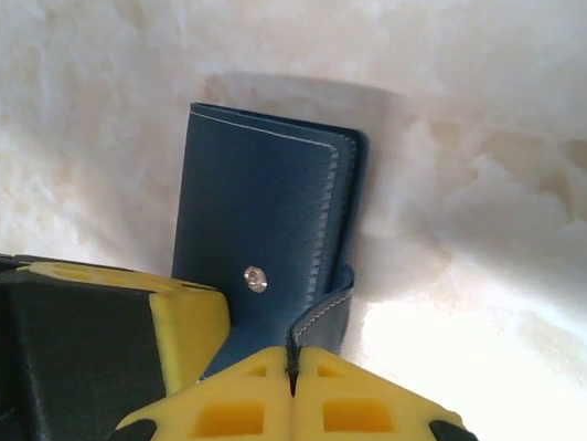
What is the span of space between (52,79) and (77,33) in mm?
33

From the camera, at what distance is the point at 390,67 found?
0.135m

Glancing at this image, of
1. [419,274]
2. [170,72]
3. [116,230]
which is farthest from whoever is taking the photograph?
[116,230]

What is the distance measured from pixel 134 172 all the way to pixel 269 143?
0.099 metres

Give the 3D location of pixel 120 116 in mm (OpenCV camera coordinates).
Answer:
(-83, -50, 207)

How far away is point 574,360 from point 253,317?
0.313ft

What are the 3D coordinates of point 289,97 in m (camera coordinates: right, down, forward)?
(-0.001, -0.044, 0.156)

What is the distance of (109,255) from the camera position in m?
0.224

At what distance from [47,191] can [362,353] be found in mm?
201

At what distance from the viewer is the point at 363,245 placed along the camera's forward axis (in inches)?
5.82

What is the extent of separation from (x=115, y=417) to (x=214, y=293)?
47 millimetres

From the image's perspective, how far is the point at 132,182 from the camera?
207mm

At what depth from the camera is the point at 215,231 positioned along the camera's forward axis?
15.6 cm

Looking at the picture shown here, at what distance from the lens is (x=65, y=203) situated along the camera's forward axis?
0.240m

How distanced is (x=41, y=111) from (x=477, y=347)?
9.78 inches

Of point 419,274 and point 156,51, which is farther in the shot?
point 156,51

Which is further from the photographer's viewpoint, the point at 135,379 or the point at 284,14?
the point at 284,14

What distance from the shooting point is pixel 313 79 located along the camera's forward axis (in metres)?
0.150

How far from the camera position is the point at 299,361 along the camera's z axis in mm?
84

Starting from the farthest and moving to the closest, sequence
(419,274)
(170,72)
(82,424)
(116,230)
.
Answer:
(116,230), (170,72), (419,274), (82,424)

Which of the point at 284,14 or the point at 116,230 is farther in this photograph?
the point at 116,230

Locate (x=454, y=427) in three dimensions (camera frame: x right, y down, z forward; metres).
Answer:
(0.023, 0.029, 0.062)

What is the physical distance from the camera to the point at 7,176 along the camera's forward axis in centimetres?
27.2
